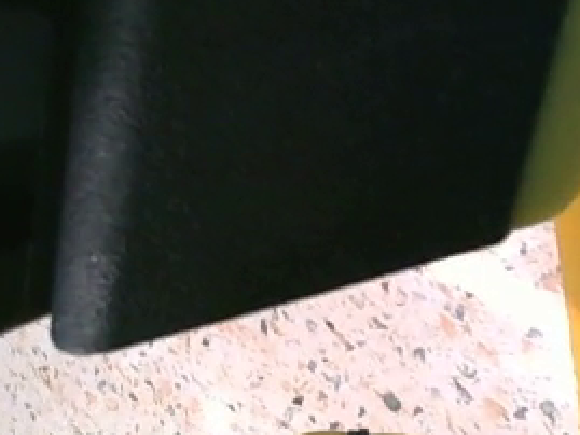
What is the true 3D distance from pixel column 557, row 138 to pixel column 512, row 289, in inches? I get 2.5 inches.
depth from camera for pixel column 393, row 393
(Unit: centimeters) Close to 14.6 centimeters.
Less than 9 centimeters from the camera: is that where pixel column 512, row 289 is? no
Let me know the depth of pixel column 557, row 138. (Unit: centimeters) It's roughly 6.4 centimeters from the lens.
